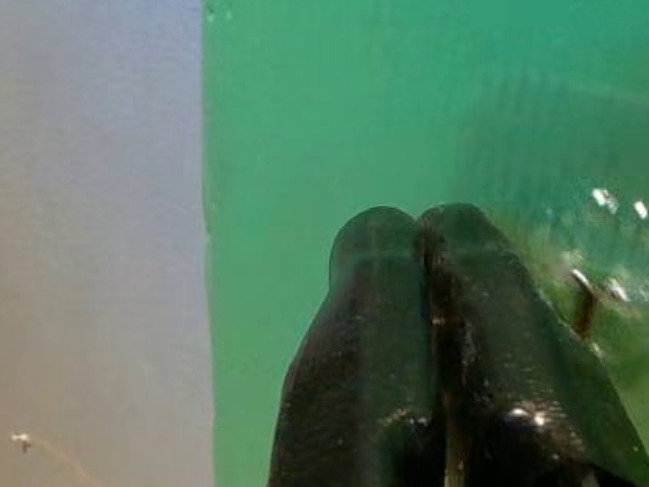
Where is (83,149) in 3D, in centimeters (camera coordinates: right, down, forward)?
(-8.3, -3.3, 22.3)

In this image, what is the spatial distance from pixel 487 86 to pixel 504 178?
0.016m

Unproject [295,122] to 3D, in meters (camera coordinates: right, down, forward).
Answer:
(-0.006, -0.027, 0.141)

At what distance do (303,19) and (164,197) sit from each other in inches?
3.42

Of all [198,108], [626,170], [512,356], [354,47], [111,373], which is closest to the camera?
[512,356]

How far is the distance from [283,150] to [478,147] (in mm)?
54

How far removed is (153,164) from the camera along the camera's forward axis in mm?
194

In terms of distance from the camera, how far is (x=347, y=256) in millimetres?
85

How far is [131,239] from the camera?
0.220 m

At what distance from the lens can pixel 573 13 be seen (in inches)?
3.46

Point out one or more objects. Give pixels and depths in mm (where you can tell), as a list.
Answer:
- green board [526,13]: 93 mm
- clear hook [593,297]

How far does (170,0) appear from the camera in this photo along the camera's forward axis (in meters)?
0.161

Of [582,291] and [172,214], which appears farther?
[172,214]

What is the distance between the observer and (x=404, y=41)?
111mm

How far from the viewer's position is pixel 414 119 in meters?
0.115

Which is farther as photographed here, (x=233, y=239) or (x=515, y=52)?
(x=233, y=239)

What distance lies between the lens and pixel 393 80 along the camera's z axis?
0.116m
